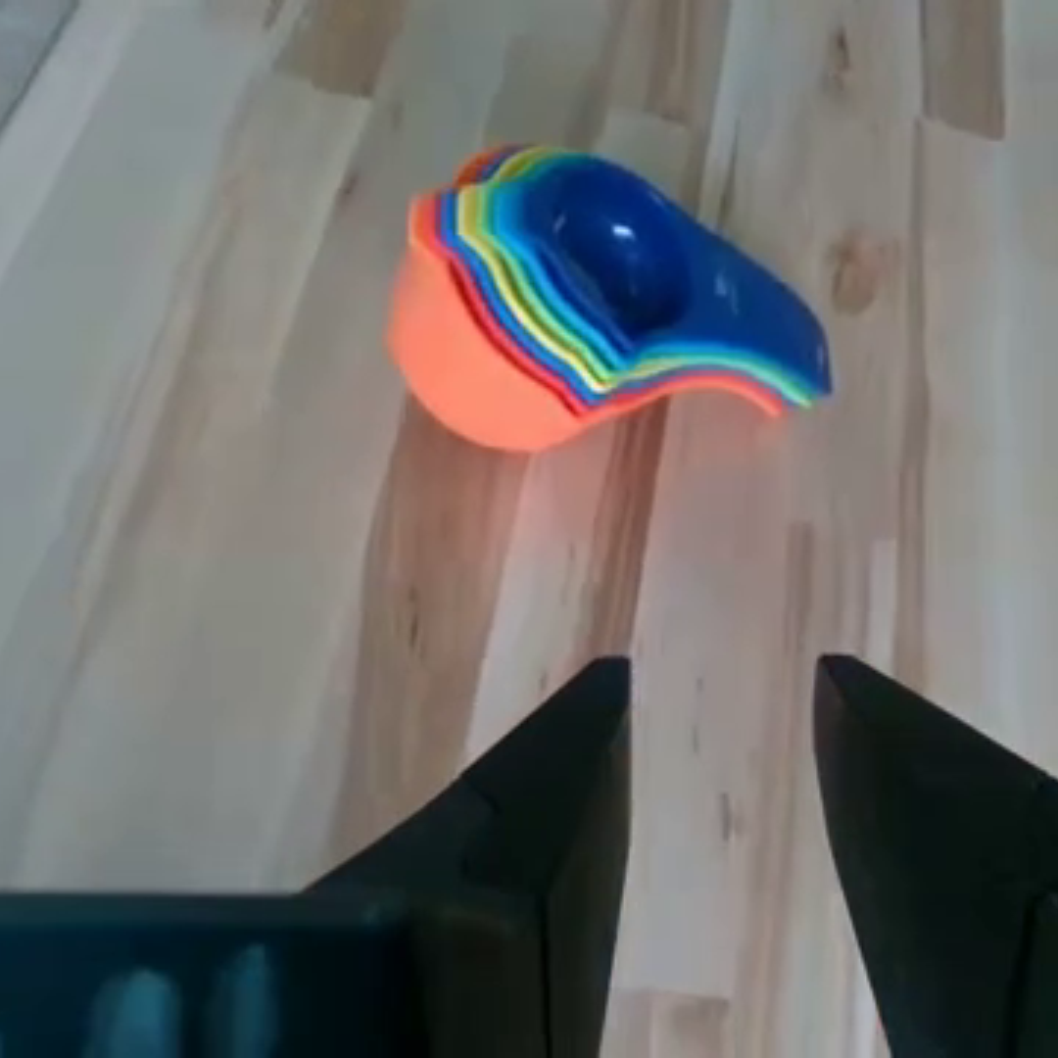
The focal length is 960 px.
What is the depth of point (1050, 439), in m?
0.37
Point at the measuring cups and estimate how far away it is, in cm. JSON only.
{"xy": [580, 295], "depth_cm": 25.4}
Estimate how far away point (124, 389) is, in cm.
30.2
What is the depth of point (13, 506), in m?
0.28
